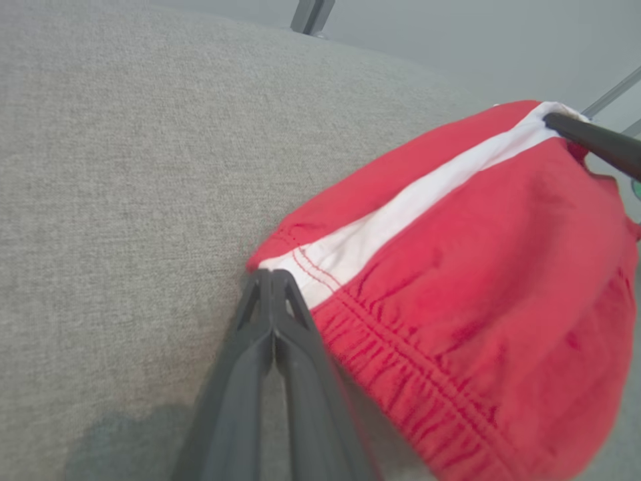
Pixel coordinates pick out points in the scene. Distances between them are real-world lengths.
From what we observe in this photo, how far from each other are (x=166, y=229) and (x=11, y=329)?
0.057m

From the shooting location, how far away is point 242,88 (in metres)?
0.190

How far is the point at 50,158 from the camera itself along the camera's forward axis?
0.370 ft

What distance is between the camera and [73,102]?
13.2 cm

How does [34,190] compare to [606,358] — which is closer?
[34,190]

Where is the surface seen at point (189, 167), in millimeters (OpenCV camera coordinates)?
(-57, -32, 140)

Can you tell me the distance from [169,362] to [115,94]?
12.8 centimetres

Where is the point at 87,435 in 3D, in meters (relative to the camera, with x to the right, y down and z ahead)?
(-0.063, 0.053, 0.078)

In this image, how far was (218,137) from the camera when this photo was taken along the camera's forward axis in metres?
0.158

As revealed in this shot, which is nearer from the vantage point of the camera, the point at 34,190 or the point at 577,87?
the point at 34,190

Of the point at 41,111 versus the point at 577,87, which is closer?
the point at 41,111

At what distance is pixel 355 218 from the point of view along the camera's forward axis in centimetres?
15.4

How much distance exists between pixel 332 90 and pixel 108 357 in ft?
0.703

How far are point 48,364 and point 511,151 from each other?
27.7cm

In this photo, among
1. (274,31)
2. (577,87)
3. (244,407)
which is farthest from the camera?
(577,87)

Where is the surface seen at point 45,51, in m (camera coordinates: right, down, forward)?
(-0.133, -0.093, 0.143)

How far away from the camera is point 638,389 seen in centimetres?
21.3

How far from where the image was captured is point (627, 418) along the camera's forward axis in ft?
0.637

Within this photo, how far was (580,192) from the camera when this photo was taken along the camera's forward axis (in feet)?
0.766

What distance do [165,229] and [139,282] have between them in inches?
0.93

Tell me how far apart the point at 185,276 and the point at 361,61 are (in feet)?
0.869

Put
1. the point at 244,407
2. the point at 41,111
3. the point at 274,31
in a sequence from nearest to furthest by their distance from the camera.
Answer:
the point at 244,407 → the point at 41,111 → the point at 274,31

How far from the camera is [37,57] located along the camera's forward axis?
0.139 m
